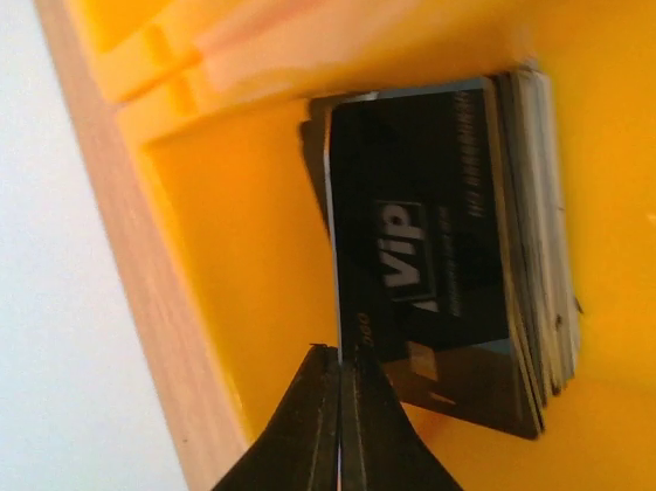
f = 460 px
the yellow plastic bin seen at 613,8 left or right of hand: right
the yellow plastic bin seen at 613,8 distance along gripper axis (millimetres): 35
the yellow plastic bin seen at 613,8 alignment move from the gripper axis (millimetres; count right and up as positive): (57, 68)
